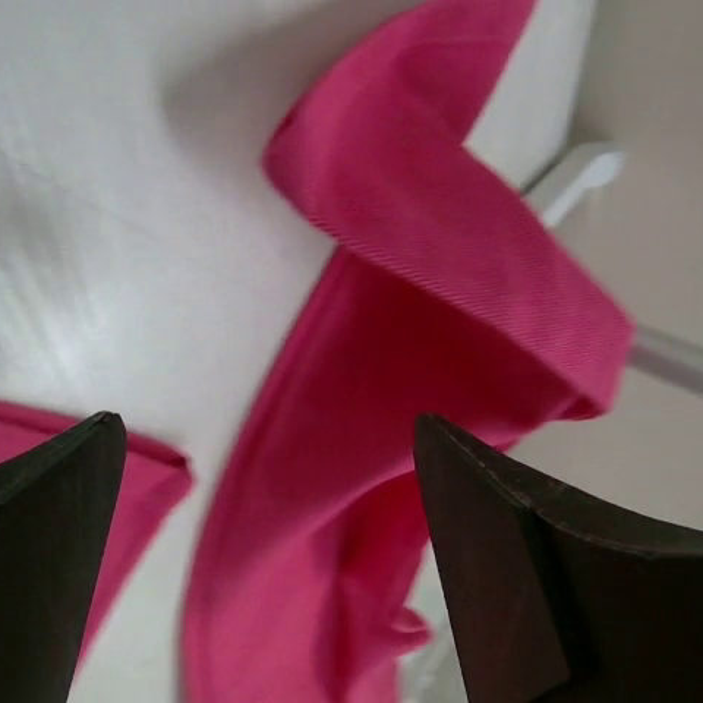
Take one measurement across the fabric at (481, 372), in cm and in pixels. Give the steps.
Real size: about 13.4 cm
Opposite edges: (288, 338), (612, 396)
Size in pixels = sqrt((612 - 288)^2 + (396 - 338)^2) = 329 px
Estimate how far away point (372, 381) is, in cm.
26.3
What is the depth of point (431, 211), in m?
0.192
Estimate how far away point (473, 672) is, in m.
0.102
